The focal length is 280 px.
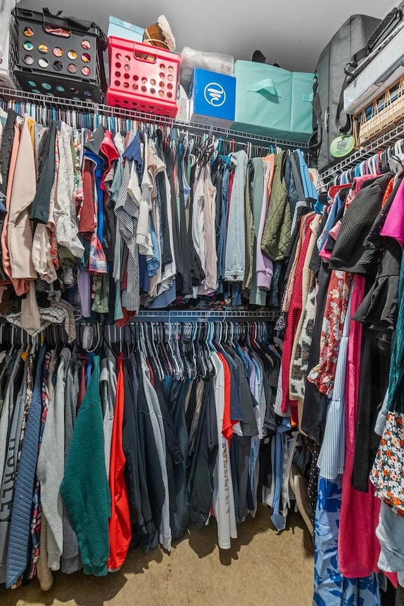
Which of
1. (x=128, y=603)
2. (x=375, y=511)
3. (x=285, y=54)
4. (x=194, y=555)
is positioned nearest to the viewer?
(x=375, y=511)

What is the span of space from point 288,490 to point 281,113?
2222mm

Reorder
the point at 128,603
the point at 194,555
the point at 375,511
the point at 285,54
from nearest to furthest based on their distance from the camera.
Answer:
the point at 375,511, the point at 128,603, the point at 194,555, the point at 285,54

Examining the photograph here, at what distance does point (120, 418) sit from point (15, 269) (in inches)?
31.0

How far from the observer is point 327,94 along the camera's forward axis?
1.49 metres

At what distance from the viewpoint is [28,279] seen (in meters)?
1.09

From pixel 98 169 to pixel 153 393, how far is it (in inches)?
42.0

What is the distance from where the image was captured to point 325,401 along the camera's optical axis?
41.6 inches

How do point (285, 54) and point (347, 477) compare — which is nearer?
point (347, 477)

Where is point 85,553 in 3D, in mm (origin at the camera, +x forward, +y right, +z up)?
(1194, -509, -1094)

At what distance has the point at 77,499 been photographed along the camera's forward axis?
1.19 meters

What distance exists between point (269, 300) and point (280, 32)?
1.59m

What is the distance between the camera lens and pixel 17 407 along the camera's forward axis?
1.20 metres

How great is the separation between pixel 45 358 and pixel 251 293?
1.07m

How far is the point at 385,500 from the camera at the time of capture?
76 cm

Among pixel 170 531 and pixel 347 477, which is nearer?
pixel 347 477

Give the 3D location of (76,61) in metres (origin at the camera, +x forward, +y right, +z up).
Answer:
(1.26, -0.58, 1.11)

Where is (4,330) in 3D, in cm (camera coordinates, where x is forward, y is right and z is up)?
(140, -101, -14)

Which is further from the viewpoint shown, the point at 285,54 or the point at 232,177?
the point at 285,54

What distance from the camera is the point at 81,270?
121 centimetres

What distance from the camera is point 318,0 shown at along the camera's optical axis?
143cm

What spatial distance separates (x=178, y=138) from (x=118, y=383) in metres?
1.32

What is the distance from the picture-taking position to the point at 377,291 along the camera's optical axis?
791 millimetres
